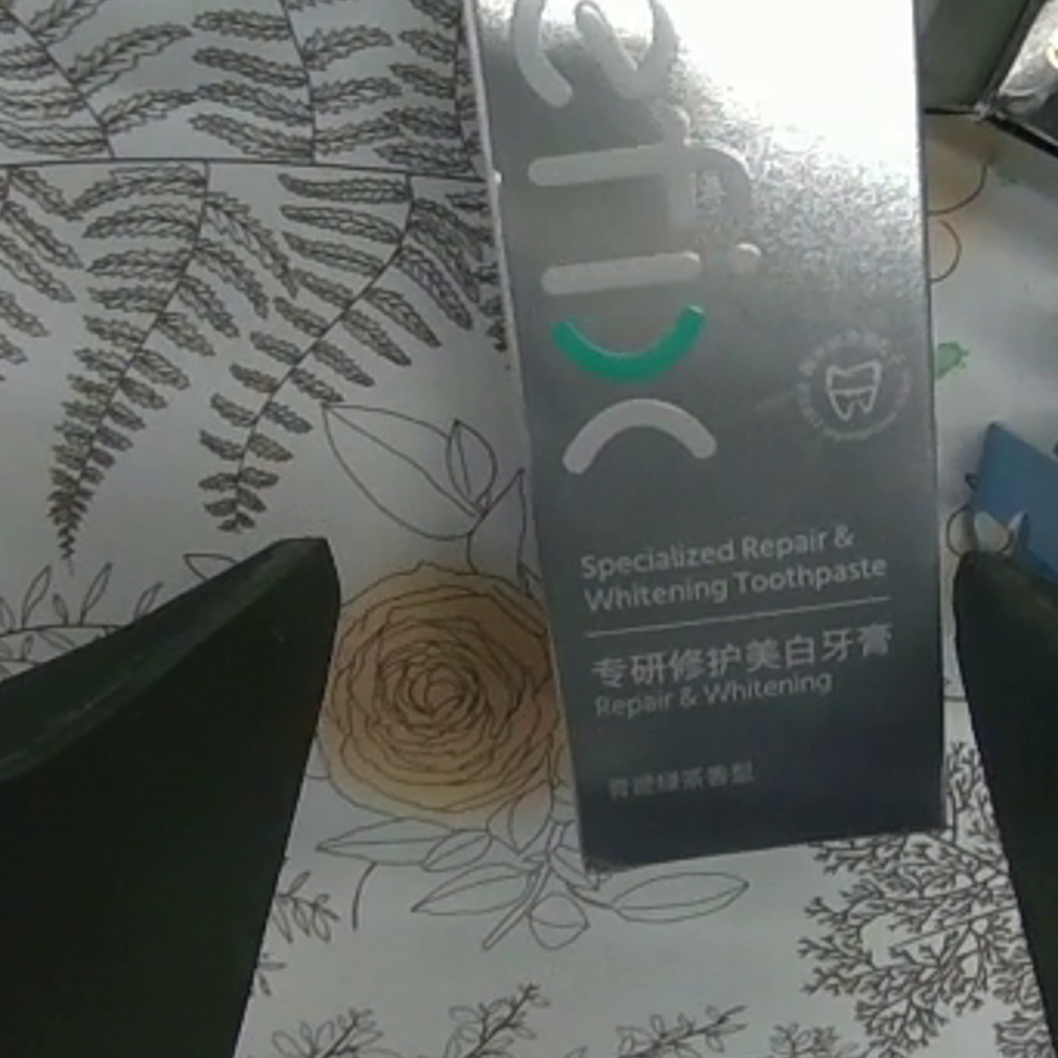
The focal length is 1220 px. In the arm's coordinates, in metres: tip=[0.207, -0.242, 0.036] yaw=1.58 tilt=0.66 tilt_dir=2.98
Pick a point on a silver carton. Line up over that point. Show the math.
Silver carton: pixel (691, 236)
Going straight down, the gripper lands at: (638, 578)
Offset right in the image ≈ 0.003 m
Offset up in the image ≈ 0.043 m
Image right, in the arm's axes = (cos(yaw), sin(yaw)) = (cos(1.58), sin(1.58)) = (-0.009, 1.000)
Image up, in the arm's axes = (-sin(yaw), cos(yaw)) = (-1.000, -0.009)
Move = offset right × image right + offset up × image up = 0.003 × (-0.009, 1.000) + 0.043 × (-1.000, -0.009) = (-0.043, 0.003) m
New position = tip + move = (0.207, -0.242) + (-0.043, 0.003) = (0.164, -0.239) m
Length of the move = √((-0.043)² + 0.003²) = 0.043 m
Lined up to begin with (within 0.02 m)? 0.043 ≥ 0.02, so no
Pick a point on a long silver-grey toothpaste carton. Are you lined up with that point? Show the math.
Long silver-grey toothpaste carton: pixel (691, 298)
Going straight down, the gripper lands at: (638, 578)
Offset right in the image ≈ 0.003 m
Offset up in the image ≈ 0.037 m
Image right, in the arm's axes = (cos(yaw), sin(yaw)) = (cos(1.58), sin(1.58)) = (-0.009, 1.000)
Image up, in the arm's axes = (-sin(yaw), cos(yaw)) = (-1.000, -0.009)
Move = offset right × image right + offset up × image up = 0.003 × (-0.009, 1.000) + 0.037 × (-1.000, -0.009) = (-0.037, 0.003) m
New position = tip + move = (0.207, -0.242) + (-0.037, 0.003) = (0.170, -0.239) m
Length of the move = √((-0.037)² + 0.003²) = 0.037 m
Lined up (within 0.02 m)? 0.037 ≥ 0.02, so no
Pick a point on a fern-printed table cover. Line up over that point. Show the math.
Fern-printed table cover: pixel (60, 298)
Going straight down, the gripper lands at: (638, 578)
Offset right in the image ≈ -0.072 m
Offset up in the image ≈ 0.033 m
Image right, in the arm's axes = (cos(yaw), sin(yaw)) = (cos(1.58), sin(1.58)) = (-0.009, 1.000)
Image up, in the arm's axes = (-sin(yaw), cos(yaw)) = (-1.000, -0.009)
Move = offset right × image right + offset up × image up = -0.072 × (-0.009, 1.000) + 0.033 × (-1.000, -0.009) = (-0.032, -0.072) m
New position = tip + move = (0.207, -0.242) + (-0.032, -0.072) = (0.175, -0.314) m
Length of the move = √((-0.032)² + (-0.072)²) = 0.079 m
Lined up to begin with (within 0.02 m)? 0.079 ≥ 0.02, so no
